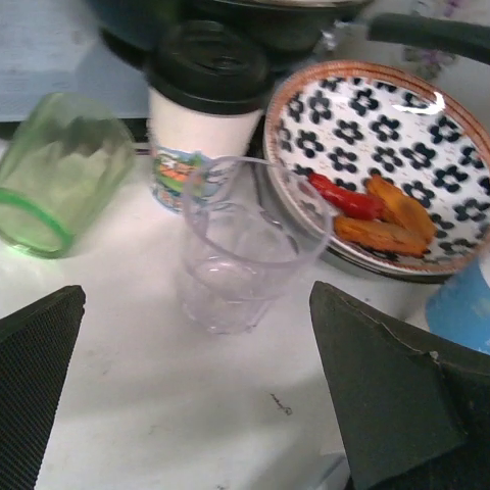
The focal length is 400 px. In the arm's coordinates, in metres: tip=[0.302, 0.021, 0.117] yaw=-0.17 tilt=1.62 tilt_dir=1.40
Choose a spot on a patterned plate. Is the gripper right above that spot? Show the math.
Patterned plate: at (348, 121)
Where the gripper would land: (162, 407)
Gap right in the picture ~ 0.154 m
Gap up in the picture ~ 0.244 m
Picture right, in the arm's axes = (cos(yaw), sin(yaw)) = (cos(-0.17), sin(-0.17)) = (0.986, -0.169)
Picture up, in the arm's axes = (-sin(yaw), cos(yaw)) = (0.169, 0.986)
Move = gap right * picture right + gap up * picture up = 0.154 * (0.986, -0.169) + 0.244 * (0.169, 0.986) = (0.193, 0.215) m
New position = tip + move = (0.302, 0.021) + (0.193, 0.215) = (0.495, 0.236) m
Distance to move = sqrt(0.193**2 + 0.215**2) = 0.289 m
Lined up (within 0.02 m)? 0.289 >= 0.02, so no
